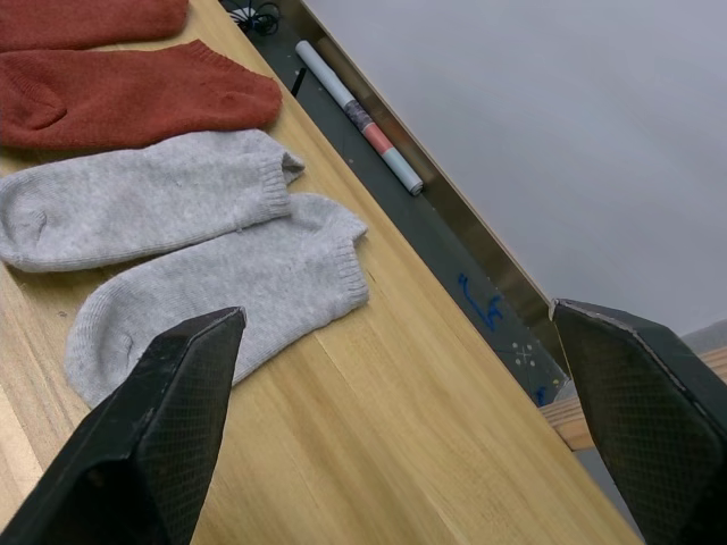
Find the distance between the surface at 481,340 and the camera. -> 29.8 centimetres
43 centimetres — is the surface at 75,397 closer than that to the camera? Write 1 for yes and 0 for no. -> 1
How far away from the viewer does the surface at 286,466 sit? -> 22.1 centimetres
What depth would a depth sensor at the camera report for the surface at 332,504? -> 21.8 centimetres
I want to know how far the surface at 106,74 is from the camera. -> 29.1 centimetres
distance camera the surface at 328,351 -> 25.6 centimetres
